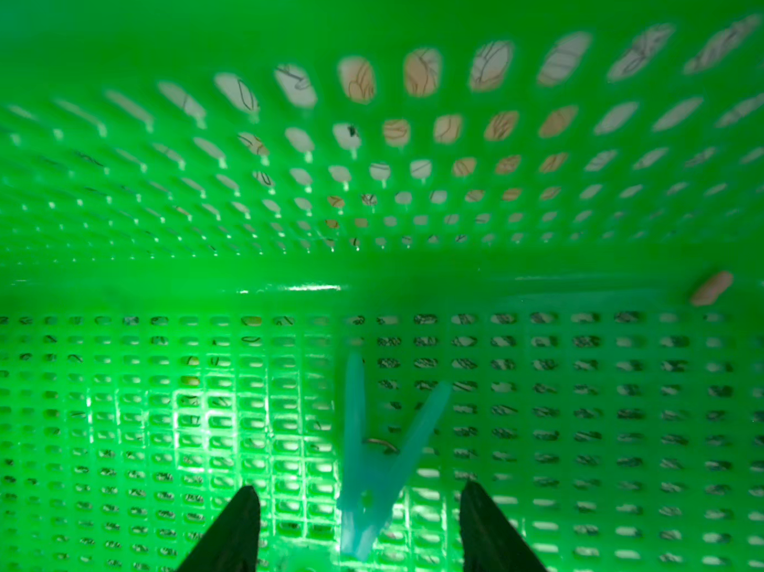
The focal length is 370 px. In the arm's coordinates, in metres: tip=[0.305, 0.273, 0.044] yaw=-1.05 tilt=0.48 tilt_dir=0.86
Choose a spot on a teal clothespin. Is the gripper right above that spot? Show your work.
Teal clothespin: pixel (376, 471)
Going straight down, the gripper lands at: (372, 452)
Offset right in the image ≈ 0.002 m
Offset up in the image ≈ -0.006 m
Image right, in the arm's axes = (cos(yaw), sin(yaw)) = (cos(-1.05), sin(-1.05)) = (0.498, -0.867)
Image up, in the arm's axes = (-sin(yaw), cos(yaw)) = (0.867, 0.498)
Move = offset right × image right + offset up × image up = 0.002 × (0.498, -0.867) + (-0.006) × (0.867, 0.498) = (-0.004, -0.005) m
New position = tip + move = (0.305, 0.273) + (-0.004, -0.005) = (0.301, 0.268) m
Distance to move = √((-0.004)² + (-0.005)²) = 0.006 m
Lined up (within 0.02 m)? 0.006 < 0.02, so yes
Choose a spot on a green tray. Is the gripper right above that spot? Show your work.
Green tray: pixel (568, 138)
Going straight down, the gripper lands at: (372, 452)
Offset right in the image ≈ 0.043 m
Offset up in the image ≈ 0.078 m
Image right, in the arm's axes = (cos(yaw), sin(yaw)) = (cos(-1.05), sin(-1.05)) = (0.498, -0.867)
Image up, in the arm's axes = (-sin(yaw), cos(yaw)) = (0.867, 0.498)
Move = offset right × image right + offset up × image up = 0.043 × (0.498, -0.867) + 0.078 × (0.867, 0.498) = (0.089, 0.002) m
New position = tip + move = (0.305, 0.273) + (0.089, 0.002) = (0.394, 0.275) m
Distance to move = √(0.089² + 0.002²) = 0.089 m
Lined up (within 0.02 m)? 0.089 ≥ 0.02, so no
